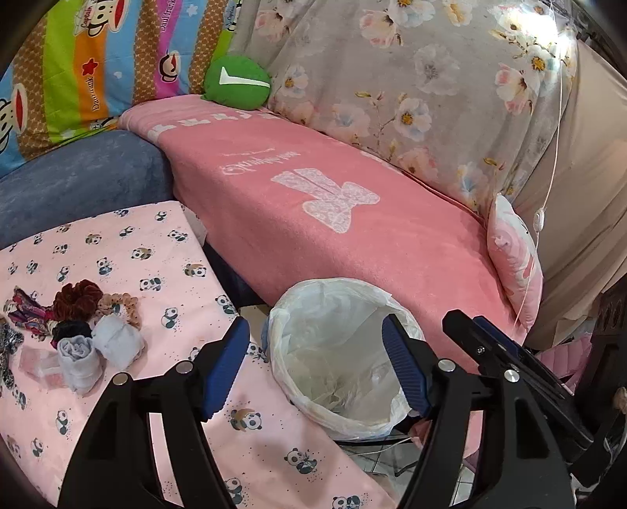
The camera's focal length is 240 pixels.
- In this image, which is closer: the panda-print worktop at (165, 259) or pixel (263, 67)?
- Should be the panda-print worktop at (165, 259).
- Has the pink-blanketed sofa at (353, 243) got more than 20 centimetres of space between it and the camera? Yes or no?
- yes
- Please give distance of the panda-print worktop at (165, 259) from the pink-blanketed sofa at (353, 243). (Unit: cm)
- Around 33.9 centimetres.
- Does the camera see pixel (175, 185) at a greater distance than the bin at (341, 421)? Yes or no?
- yes
